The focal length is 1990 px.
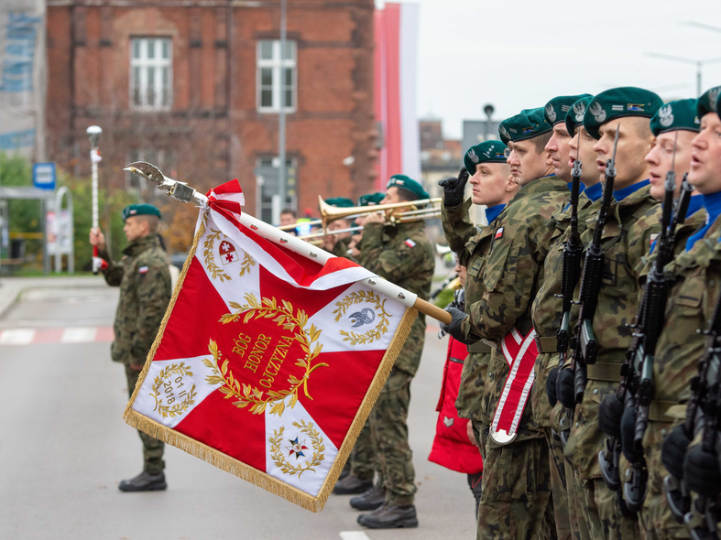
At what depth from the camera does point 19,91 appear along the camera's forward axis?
3078 inches

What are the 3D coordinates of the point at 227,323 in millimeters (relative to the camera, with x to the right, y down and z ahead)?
(-604, 244, 9070)

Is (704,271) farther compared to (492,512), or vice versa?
(492,512)

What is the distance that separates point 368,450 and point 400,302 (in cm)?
620

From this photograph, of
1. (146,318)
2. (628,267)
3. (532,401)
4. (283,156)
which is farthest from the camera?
(283,156)

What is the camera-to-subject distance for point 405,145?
65126mm

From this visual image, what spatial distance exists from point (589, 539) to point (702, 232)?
1.71 metres

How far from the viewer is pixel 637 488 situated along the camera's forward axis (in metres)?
6.10

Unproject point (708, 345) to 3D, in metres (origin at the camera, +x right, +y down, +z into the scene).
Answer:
(0.88, 0.19, 5.04)

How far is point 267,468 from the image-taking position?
28.4ft

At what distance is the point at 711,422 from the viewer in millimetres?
4879

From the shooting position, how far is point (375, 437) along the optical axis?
1335 centimetres

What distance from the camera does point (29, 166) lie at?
79681 millimetres

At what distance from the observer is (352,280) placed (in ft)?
28.2

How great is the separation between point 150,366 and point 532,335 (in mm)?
1792

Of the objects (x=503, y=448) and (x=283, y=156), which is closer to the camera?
(x=503, y=448)

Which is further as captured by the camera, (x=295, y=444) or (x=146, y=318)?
(x=146, y=318)

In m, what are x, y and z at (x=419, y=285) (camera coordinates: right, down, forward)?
(0.41, 0.11, 13.93)

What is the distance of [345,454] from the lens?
853 centimetres

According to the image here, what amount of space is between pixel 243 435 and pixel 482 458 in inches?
51.1

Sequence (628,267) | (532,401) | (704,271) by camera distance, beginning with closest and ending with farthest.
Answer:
(704,271)
(628,267)
(532,401)

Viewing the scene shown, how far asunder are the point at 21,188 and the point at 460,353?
5815 centimetres

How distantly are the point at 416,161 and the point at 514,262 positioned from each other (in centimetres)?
5582
